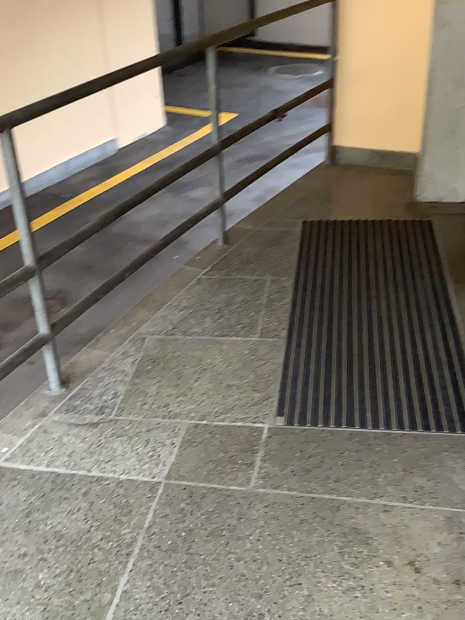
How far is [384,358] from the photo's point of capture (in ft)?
8.86

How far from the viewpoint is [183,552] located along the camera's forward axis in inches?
75.6

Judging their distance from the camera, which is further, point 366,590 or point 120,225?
point 120,225

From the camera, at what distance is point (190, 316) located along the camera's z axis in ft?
10.0

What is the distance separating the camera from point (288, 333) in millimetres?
2891

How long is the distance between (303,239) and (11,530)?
2101 mm

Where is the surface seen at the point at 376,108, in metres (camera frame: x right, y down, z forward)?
(0.84, -1.17, 4.45)

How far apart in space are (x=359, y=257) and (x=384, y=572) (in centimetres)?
188

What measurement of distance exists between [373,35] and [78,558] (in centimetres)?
343

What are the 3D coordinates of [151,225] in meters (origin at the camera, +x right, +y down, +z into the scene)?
(-0.33, -0.35, 3.08)

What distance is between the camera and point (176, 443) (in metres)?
2.32

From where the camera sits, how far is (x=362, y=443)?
2275 mm

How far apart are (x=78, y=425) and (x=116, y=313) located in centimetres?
72

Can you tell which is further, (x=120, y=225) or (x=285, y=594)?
(x=120, y=225)

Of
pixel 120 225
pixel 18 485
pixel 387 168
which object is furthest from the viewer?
pixel 387 168

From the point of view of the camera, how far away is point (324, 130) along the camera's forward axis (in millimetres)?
4614

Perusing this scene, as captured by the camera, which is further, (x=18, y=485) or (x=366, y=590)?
(x=18, y=485)

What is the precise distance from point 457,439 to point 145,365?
1137 mm

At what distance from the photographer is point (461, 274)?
130 inches

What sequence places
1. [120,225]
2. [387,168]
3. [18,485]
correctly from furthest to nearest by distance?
[387,168] → [120,225] → [18,485]

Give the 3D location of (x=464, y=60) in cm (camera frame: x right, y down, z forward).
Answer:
(111, -119, 366)

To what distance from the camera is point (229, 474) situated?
2.18 meters

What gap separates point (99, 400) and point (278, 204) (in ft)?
6.19
